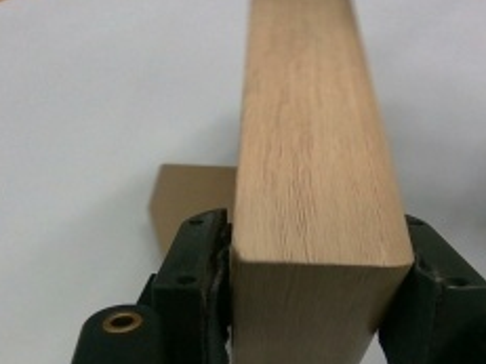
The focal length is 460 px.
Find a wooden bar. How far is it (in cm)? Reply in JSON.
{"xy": [322, 259], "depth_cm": 6.1}
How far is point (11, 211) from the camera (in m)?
0.230
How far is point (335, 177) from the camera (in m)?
0.072
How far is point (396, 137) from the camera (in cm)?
27.3
